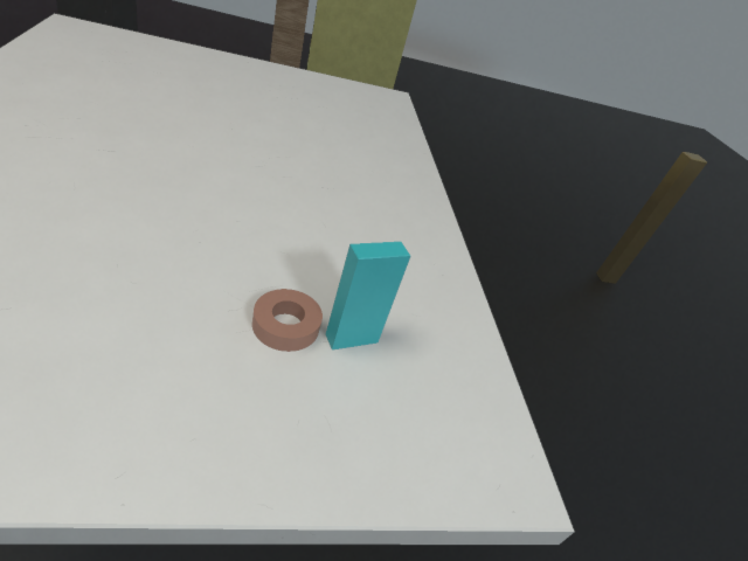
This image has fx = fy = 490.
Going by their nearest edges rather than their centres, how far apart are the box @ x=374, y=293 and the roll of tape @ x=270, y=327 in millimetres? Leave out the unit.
7
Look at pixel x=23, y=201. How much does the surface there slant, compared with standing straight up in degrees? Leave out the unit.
90
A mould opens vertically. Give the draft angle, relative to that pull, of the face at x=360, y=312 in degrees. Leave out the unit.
0
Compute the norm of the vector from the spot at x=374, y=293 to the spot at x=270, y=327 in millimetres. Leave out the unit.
102
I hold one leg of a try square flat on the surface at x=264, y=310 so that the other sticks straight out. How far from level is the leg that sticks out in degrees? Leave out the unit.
90
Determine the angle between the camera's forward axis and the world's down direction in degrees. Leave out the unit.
51
